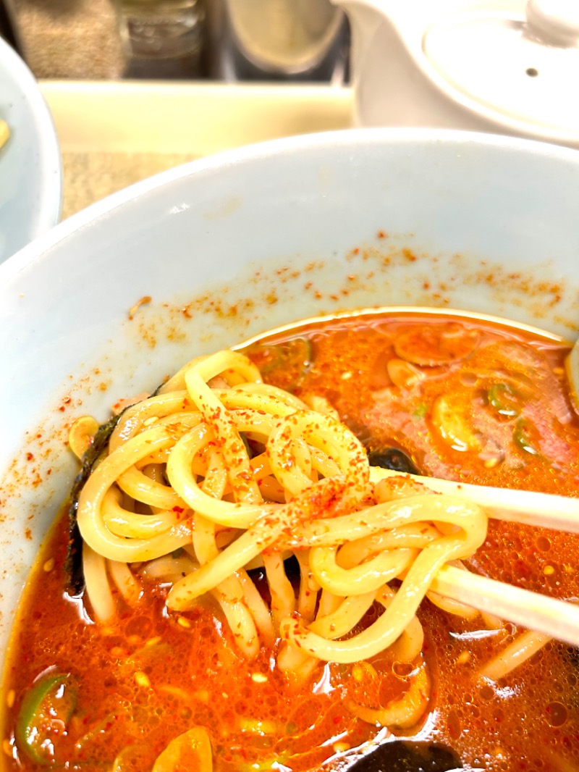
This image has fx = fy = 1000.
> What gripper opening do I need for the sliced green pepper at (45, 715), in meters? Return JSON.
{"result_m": 0.011}
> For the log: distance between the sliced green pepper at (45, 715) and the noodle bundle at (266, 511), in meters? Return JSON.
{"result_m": 0.067}
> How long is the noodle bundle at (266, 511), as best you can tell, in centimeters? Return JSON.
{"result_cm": 8.9}
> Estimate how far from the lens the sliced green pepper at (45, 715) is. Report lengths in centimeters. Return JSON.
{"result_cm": 21.8}
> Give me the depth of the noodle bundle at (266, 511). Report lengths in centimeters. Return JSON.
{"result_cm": 21.1}
